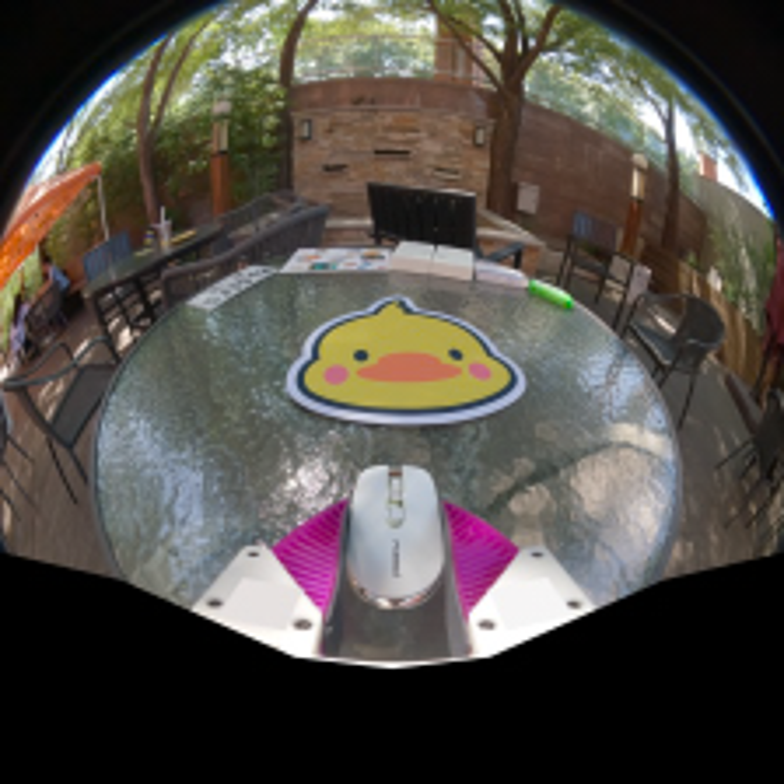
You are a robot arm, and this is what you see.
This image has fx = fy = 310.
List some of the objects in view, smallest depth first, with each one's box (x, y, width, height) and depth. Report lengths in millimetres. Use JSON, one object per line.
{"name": "yellow duck mouse pad", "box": [287, 298, 238, 129], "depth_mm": 324}
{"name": "green marker", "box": [528, 280, 46, 28], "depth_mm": 499}
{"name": "black metal chair", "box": [161, 248, 84, 64], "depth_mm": 727}
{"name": "black metal chair", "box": [238, 206, 91, 60], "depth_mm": 765}
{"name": "black metal chair", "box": [368, 182, 157, 88], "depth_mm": 968}
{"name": "black metal chair", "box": [556, 210, 74, 94], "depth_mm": 1939}

